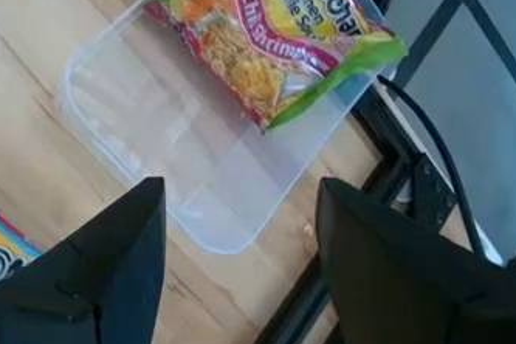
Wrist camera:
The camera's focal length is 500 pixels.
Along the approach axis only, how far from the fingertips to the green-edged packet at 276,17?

That'd be 22.0 cm.

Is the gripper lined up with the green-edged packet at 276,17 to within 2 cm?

nope

